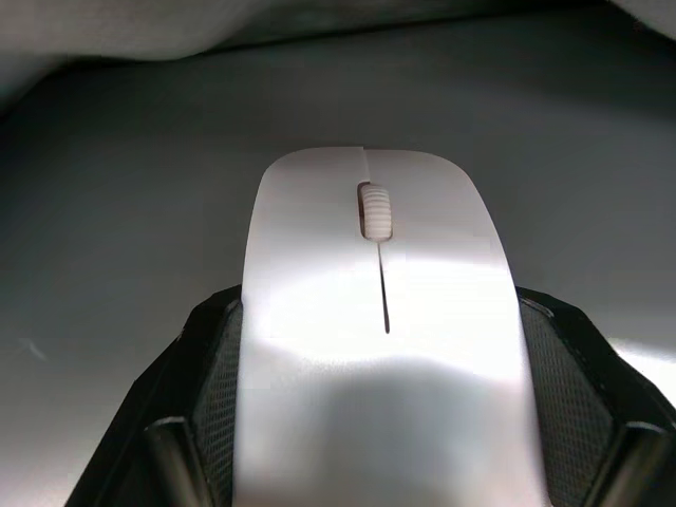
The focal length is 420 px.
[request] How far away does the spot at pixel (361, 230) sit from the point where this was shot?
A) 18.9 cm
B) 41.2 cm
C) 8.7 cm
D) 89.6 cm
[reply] C
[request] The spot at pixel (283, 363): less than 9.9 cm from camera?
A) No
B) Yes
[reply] B
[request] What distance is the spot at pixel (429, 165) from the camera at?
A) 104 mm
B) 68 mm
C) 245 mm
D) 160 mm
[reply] A
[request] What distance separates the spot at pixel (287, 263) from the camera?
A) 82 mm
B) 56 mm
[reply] A
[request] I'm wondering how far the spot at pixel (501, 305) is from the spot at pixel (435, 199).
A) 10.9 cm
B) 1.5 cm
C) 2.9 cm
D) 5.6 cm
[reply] C
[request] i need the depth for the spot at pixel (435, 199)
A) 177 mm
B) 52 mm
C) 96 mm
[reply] C
